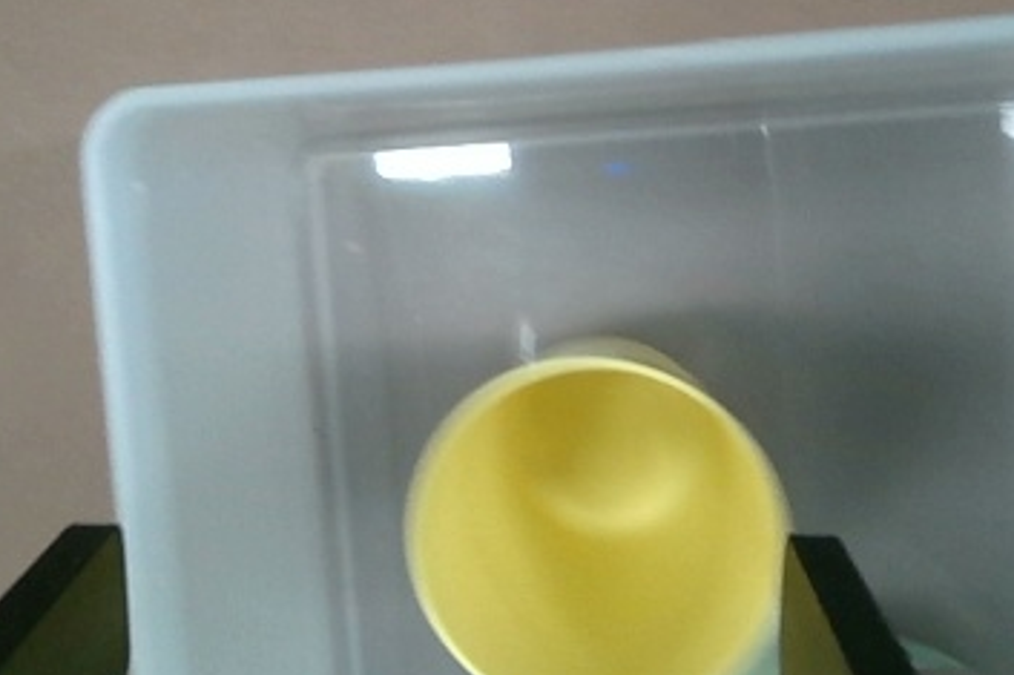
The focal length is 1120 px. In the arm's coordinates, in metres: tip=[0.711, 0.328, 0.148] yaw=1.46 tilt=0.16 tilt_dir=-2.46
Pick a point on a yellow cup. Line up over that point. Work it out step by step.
Yellow cup: at (593, 509)
Where the gripper would land: (550, 417)
Error right in the image ~ 0.011 m
Error up in the image ~ -0.025 m
Image right, in the arm's axes = (cos(yaw), sin(yaw)) = (cos(1.46), sin(1.46)) = (0.111, 0.994)
Image up, in the arm's axes = (-sin(yaw), cos(yaw)) = (-0.994, 0.111)
Move = error right * image right + error up * image up = 0.011 * (0.111, 0.994) + (-0.025) * (-0.994, 0.111) = (0.026, 0.008) m
Target = tip + move = (0.711, 0.328) + (0.026, 0.008) = (0.737, 0.336) m
Length of the move = sqrt(0.026**2 + 0.008**2) = 0.027 m
Lined up before moving (within 0.02 m)? 0.027 >= 0.02, so no
